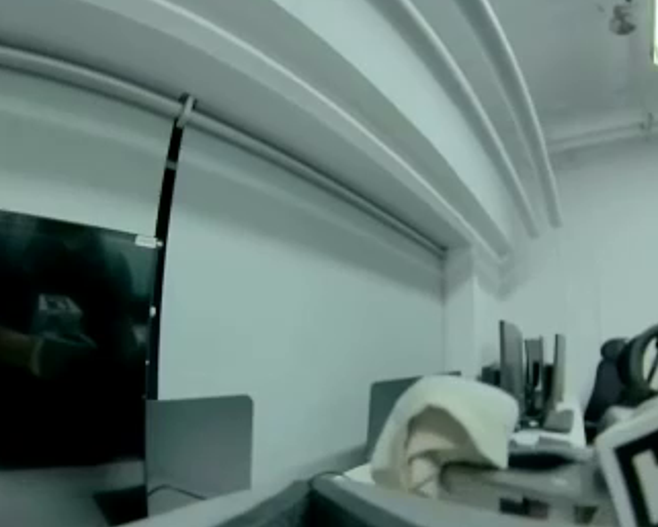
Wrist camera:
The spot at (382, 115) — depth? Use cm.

Looks like 88.0 cm.

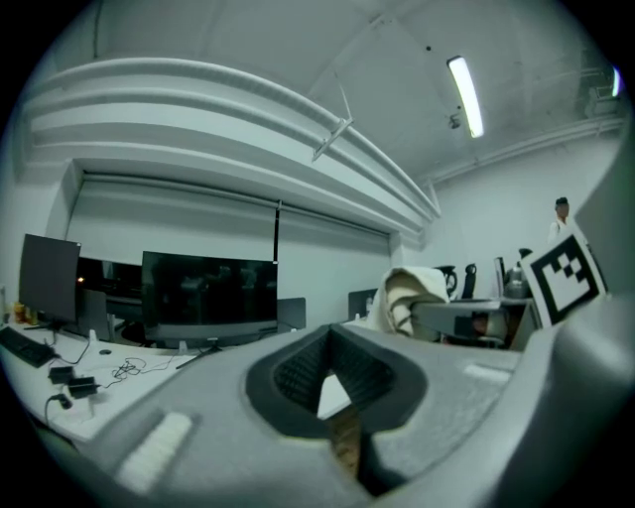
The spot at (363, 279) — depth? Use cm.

Looks like 127.1 cm.

